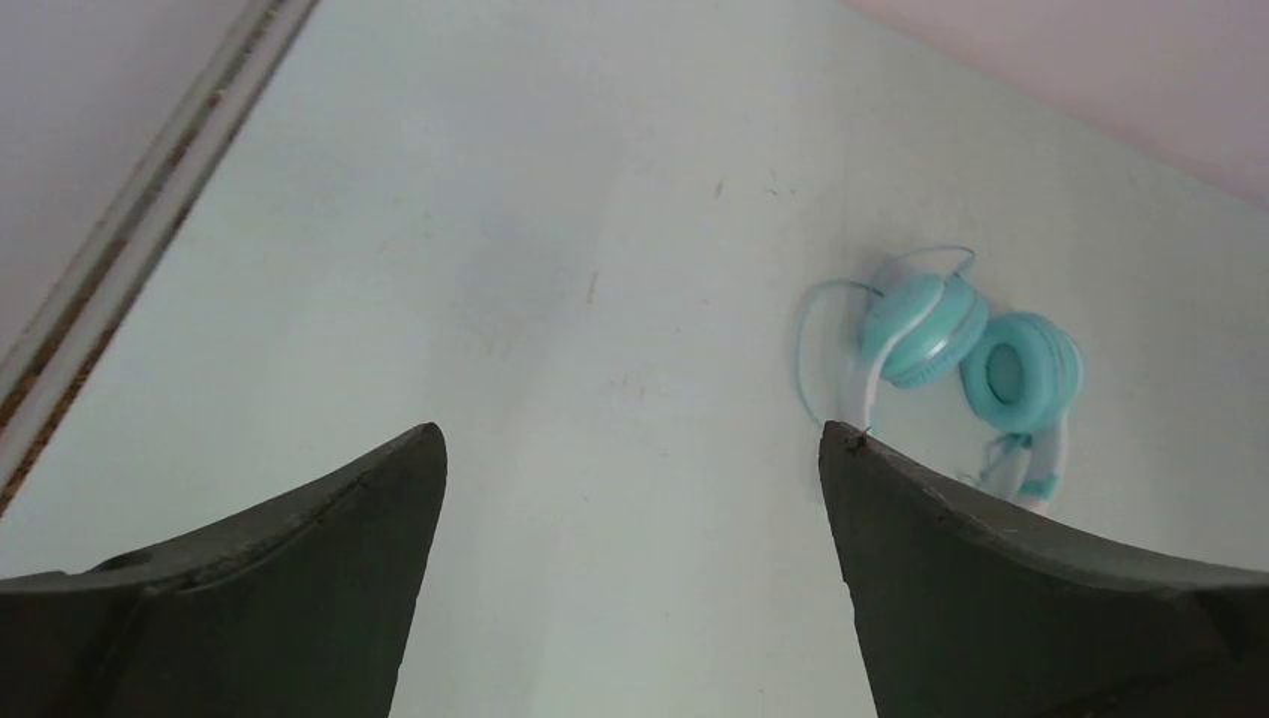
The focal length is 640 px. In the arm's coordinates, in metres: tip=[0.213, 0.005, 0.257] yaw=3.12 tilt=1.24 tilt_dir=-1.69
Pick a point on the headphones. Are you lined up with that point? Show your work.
Headphones: pixel (931, 332)
Where the gripper would land if it went straight down: (512, 530)
Offset right in the picture ~ 0.263 m
Offset up in the picture ~ 0.130 m
Picture right, in the arm's axes = (cos(yaw), sin(yaw)) = (cos(3.12), sin(3.12)) = (-1.000, 0.022)
Picture up, in the arm's axes = (-sin(yaw), cos(yaw)) = (-0.022, -1.000)
Move = offset right * picture right + offset up * picture up = 0.263 * (-1.000, 0.022) + 0.130 * (-0.022, -1.000) = (-0.266, -0.124) m
Target = tip + move = (0.213, 0.005) + (-0.266, -0.124) = (-0.053, -0.119) m
Length of the move = sqrt((-0.266)**2 + (-0.124)**2) = 0.293 m
Lined up (within 0.02 m)? 0.293 >= 0.02, so no
